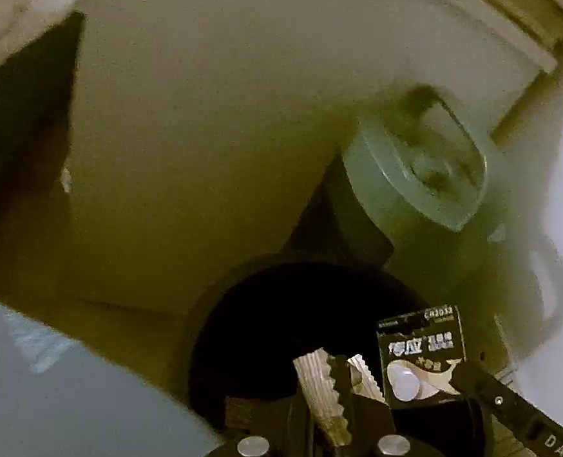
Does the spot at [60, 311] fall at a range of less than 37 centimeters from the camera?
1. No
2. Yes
1
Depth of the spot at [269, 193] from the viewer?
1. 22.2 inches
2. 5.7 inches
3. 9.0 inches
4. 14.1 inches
1
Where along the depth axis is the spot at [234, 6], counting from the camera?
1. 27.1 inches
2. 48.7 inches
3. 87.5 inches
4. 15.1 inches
4
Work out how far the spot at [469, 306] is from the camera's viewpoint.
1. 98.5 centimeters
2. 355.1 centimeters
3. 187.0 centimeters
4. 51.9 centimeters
4
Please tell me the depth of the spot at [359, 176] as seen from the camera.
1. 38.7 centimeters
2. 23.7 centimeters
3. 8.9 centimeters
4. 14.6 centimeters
1
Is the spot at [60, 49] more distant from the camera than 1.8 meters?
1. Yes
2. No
2
